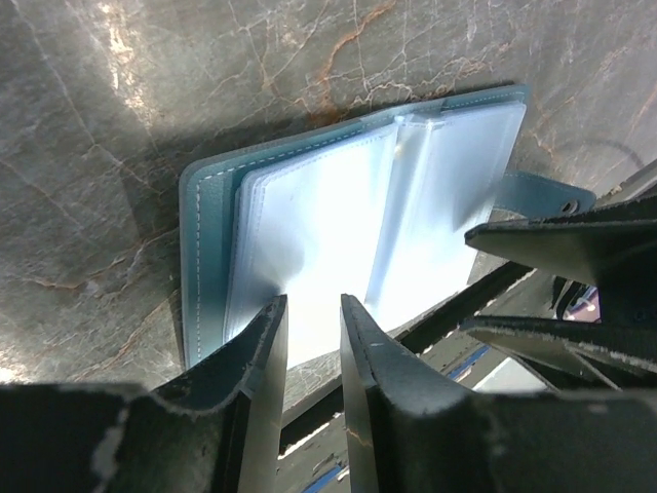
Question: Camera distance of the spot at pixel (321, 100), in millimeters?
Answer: 126 mm

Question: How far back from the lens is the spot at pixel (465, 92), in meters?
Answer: 0.168 m

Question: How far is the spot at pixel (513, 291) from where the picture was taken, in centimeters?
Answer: 33.3 cm

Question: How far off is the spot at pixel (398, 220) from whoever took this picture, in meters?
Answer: 0.165 m

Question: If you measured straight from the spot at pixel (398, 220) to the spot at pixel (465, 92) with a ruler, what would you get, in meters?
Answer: 0.055 m

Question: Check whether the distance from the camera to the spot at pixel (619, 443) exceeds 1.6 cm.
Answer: yes

